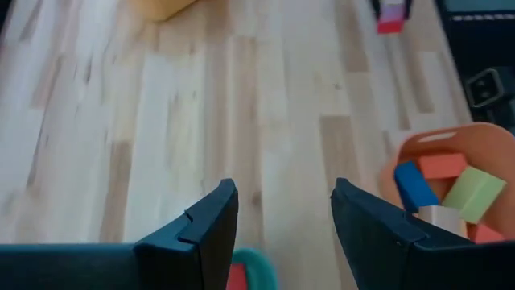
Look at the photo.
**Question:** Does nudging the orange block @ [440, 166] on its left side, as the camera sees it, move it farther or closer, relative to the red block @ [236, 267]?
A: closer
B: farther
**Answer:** B

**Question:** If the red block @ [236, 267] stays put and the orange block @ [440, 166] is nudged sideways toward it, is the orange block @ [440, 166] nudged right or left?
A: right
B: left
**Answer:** B

